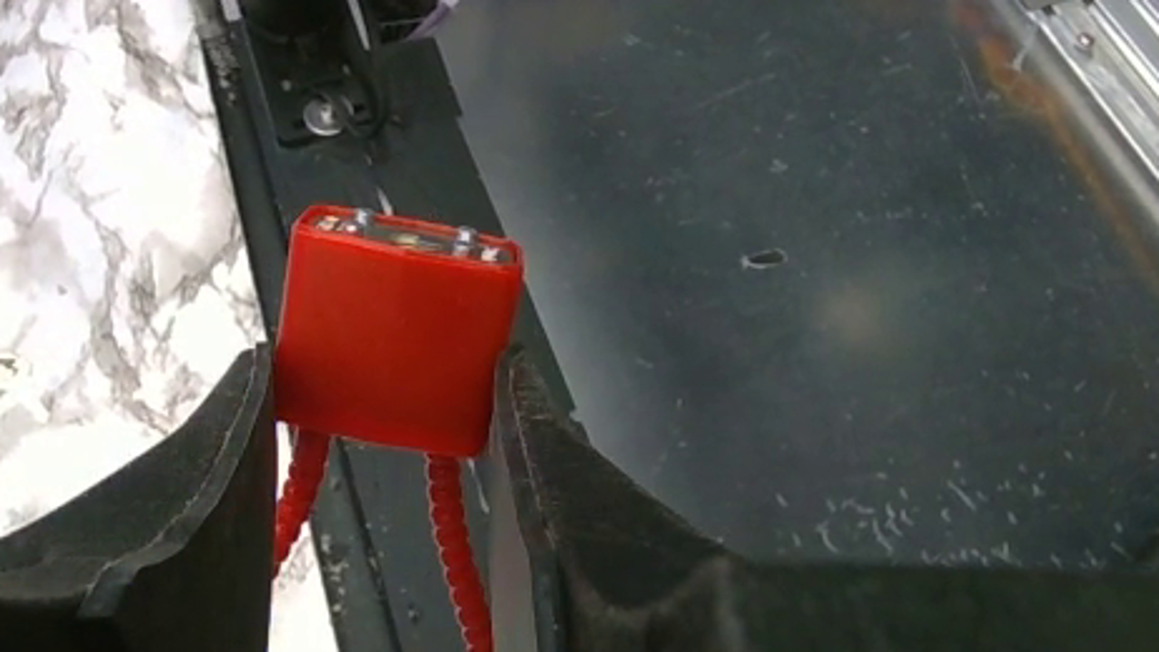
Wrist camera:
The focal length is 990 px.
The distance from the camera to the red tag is 138 millimeters.
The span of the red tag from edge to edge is 31 millimeters.
